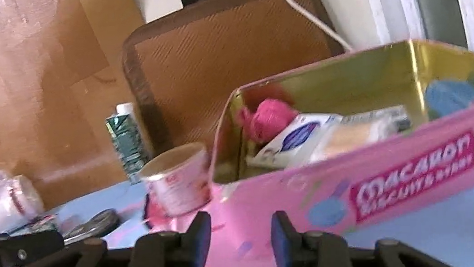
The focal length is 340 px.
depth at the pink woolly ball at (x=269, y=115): 42.7 cm
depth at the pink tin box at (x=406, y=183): 22.5 cm
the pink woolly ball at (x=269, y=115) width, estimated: 6.6 cm
